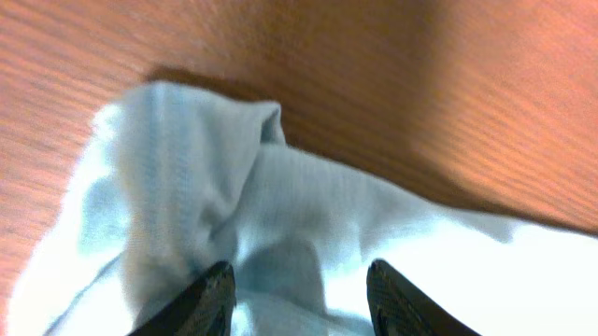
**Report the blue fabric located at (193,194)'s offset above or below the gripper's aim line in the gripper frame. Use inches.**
up 0.9 inches

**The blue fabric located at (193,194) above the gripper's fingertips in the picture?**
yes

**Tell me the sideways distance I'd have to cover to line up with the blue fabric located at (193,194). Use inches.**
left 1.3 inches

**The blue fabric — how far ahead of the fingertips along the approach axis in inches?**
0.4 inches

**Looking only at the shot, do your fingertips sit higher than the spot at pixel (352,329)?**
yes

